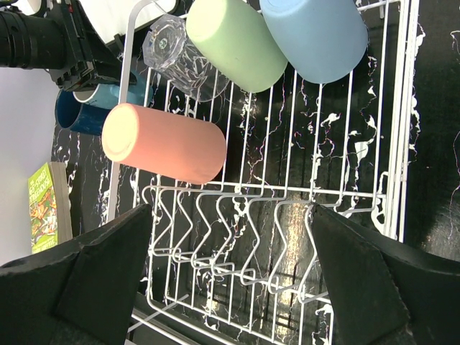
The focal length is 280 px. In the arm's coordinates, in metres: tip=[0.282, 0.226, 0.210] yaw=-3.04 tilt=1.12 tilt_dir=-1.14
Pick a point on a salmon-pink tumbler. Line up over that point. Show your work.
Salmon-pink tumbler: pixel (181, 147)
Spot straight below the gripper: (330, 214)
Offset right in the picture ≈ -0.127 m
Offset up in the picture ≈ 0.072 m
Picture right, in the arm's axes = (cos(yaw), sin(yaw)) = (cos(-3.04), sin(-3.04)) = (-0.995, -0.101)
Picture up, in the arm's axes = (-sin(yaw), cos(yaw)) = (0.101, -0.995)
Move = offset right * picture right + offset up * picture up = -0.127 * (-0.995, -0.101) + 0.072 * (0.101, -0.995) = (0.134, -0.059) m
New position = tip + move = (0.282, 0.226) + (0.134, -0.059) = (0.416, 0.167) m
Distance to move = sqrt(0.134^2 + (-0.059)^2) = 0.146 m
Lined up before the move (within 0.02 m)? 0.146 >= 0.02, so no
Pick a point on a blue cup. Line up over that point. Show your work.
Blue cup: pixel (80, 118)
Spot straight below the gripper: (330, 214)
Offset right in the picture ≈ -0.362 m
Offset up in the picture ≈ 0.158 m
Picture right, in the arm's axes = (cos(yaw), sin(yaw)) = (cos(-3.04), sin(-3.04)) = (-0.995, -0.101)
Picture up, in the arm's axes = (-sin(yaw), cos(yaw)) = (0.101, -0.995)
Move = offset right * picture right + offset up * picture up = -0.362 * (-0.995, -0.101) + 0.158 * (0.101, -0.995) = (0.376, -0.121) m
New position = tip + move = (0.282, 0.226) + (0.376, -0.121) = (0.658, 0.105) m
Distance to move = sqrt(0.376^2 + (-0.121)^2) = 0.395 m
Lined up before the move (within 0.02 m)? 0.395 >= 0.02, so no
